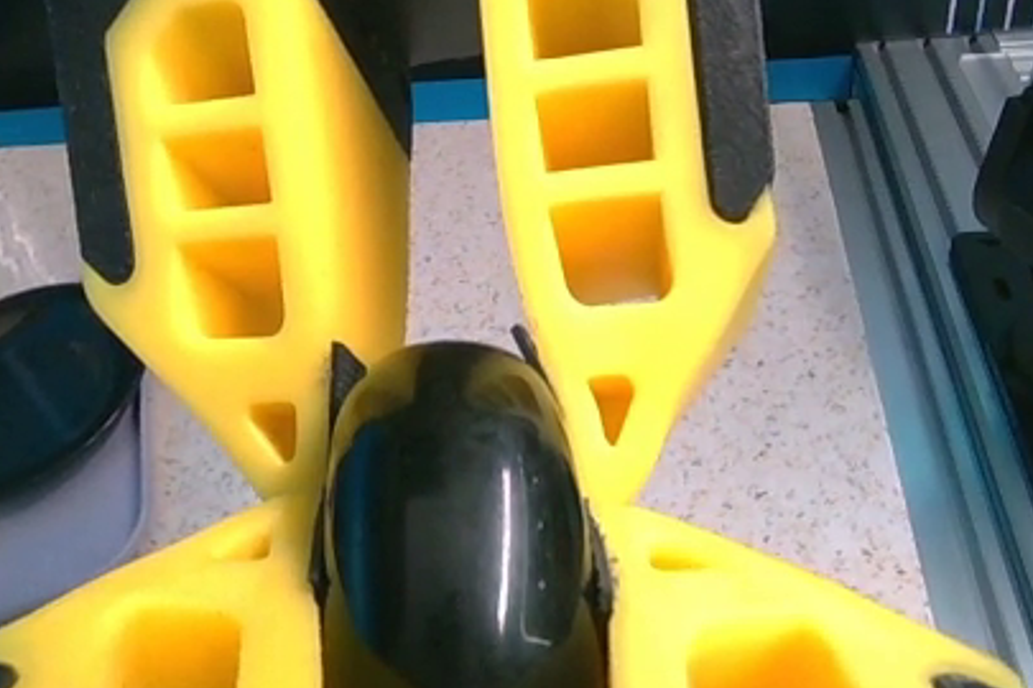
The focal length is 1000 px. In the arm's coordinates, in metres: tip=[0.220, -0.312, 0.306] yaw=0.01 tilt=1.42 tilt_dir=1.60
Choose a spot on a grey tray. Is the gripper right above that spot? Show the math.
Grey tray: at (75, 531)
Where the gripper would land: (469, 564)
Error right in the picture ≈ -0.236 m
Error up in the picture ≈ 0.229 m
Picture right, in the arm's axes = (cos(yaw), sin(yaw)) = (cos(0.01), sin(0.01)) = (1.000, 0.010)
Picture up, in the arm's axes = (-sin(yaw), cos(yaw)) = (-0.010, 1.000)
Move = error right × picture right + error up × picture up = -0.236 × (1.000, 0.010) + 0.229 × (-0.010, 1.000) = (-0.238, 0.227) m
Goal = tip + move = (0.220, -0.312) + (-0.238, 0.227) = (-0.018, -0.085) m
Length of the move = √((-0.238)² + 0.227²) = 0.329 m
Lined up (within 0.02 m)? 0.329 ≥ 0.02, so no
